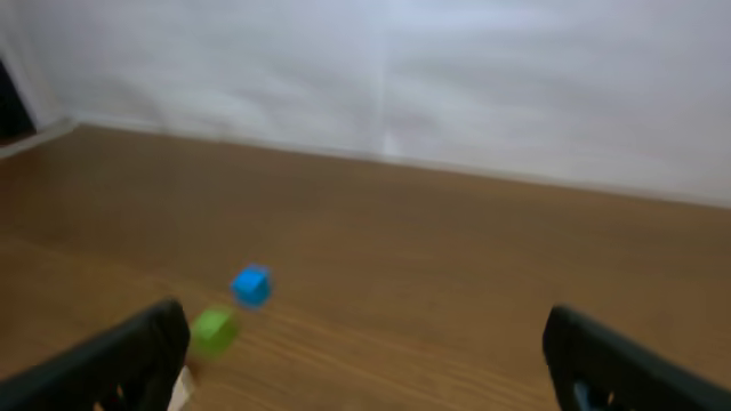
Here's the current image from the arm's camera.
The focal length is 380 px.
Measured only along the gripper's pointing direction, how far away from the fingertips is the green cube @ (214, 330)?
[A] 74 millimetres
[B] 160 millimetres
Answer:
[B]
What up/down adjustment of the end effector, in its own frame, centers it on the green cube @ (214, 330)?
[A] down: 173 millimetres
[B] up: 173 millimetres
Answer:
[A]
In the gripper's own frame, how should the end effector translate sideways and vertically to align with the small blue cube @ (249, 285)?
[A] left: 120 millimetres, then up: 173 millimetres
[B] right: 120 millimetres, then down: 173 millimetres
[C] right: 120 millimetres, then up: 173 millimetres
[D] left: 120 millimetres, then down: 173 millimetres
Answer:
[D]
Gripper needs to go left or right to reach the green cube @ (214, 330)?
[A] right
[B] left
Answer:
[B]
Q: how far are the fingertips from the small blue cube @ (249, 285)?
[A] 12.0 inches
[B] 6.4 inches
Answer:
[A]
